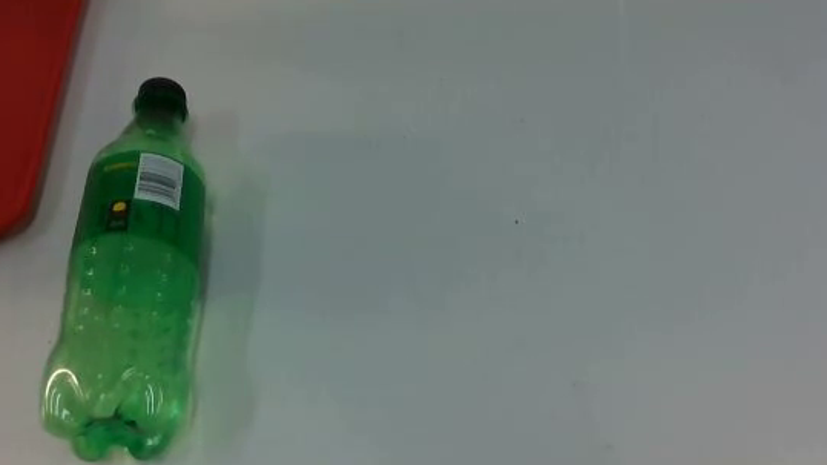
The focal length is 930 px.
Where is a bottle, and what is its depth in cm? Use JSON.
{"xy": [118, 369], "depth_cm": 42.2}
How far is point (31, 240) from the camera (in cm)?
54.0
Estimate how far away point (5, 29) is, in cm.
66.9
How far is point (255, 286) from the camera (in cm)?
51.0
